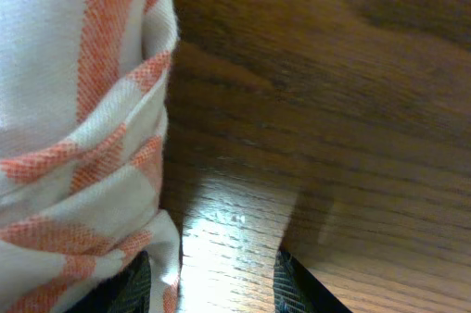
Is the striped cloth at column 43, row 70 leftward or rightward of the gripper?
left
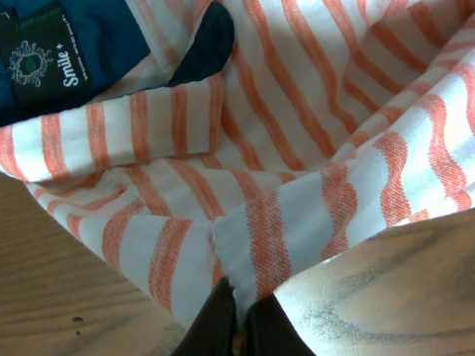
Is the striped cloth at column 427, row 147 leftward or rightward of the gripper?
right
